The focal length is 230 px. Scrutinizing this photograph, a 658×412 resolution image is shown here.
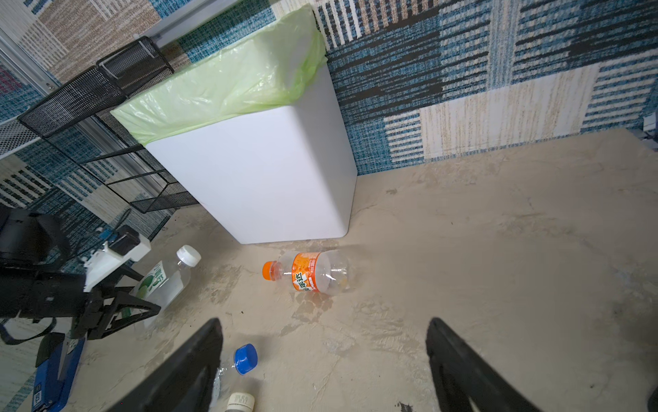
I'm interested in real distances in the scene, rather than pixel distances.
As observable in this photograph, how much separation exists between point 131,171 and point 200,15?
56.0 cm

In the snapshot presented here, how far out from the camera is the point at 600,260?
0.896 ft

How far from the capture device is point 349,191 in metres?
0.477

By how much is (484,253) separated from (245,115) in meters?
0.367

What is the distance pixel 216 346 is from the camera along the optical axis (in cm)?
8.9

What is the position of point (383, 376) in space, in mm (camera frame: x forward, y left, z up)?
(276, -69, -192)

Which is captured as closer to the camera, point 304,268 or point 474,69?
point 304,268

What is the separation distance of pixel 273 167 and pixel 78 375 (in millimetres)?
562

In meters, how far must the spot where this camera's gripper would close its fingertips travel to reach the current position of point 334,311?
0.276

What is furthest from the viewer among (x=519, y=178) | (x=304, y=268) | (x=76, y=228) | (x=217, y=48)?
(x=76, y=228)

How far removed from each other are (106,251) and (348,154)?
0.436 meters

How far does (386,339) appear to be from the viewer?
300 millimetres

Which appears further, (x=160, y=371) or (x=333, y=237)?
(x=333, y=237)

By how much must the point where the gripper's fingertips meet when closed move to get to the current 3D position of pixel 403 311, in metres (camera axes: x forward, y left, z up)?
(0.220, -0.107, -0.086)

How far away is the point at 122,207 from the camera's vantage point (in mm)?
716

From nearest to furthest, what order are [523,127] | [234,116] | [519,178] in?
[234,116]
[519,178]
[523,127]

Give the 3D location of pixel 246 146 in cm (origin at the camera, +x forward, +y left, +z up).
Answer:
(32.7, 11.1, 7.5)

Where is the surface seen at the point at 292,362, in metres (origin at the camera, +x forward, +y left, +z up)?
(0.324, 0.047, -0.208)

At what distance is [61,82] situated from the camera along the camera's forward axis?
1.913 ft

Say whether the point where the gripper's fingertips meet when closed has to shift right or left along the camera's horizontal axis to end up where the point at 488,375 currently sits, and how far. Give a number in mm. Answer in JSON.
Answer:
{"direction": "right", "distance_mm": 47}

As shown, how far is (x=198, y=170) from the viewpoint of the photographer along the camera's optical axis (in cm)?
38.3

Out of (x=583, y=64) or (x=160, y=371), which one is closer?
(x=160, y=371)

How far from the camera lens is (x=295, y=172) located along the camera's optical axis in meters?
0.343

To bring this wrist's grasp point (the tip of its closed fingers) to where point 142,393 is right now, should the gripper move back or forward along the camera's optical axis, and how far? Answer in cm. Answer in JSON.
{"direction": "back", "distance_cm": 3.5}

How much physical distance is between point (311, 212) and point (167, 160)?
0.251 m

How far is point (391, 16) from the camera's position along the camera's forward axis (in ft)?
1.205

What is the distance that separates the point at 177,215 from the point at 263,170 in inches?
23.06
